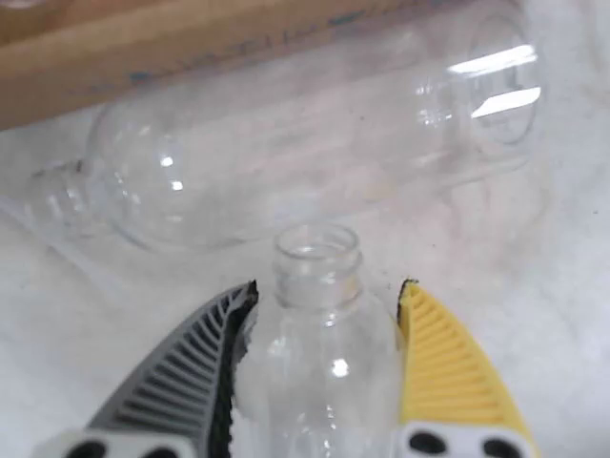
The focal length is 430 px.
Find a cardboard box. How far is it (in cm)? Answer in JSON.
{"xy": [71, 52], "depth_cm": 7.9}
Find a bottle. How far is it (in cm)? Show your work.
Pixel: (318, 358)
Edges: (238, 339), (403, 343)
Span in pixels = √((403 - 238)² + (343 - 339)²) = 165 px
Actual span ≈ 5.2 cm
Depth = focal length · actual span / span in pixels = 430 · 5.2 / 165 = 13.6 cm
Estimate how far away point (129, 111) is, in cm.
13.1
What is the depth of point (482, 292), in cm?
14.4
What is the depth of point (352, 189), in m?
0.138
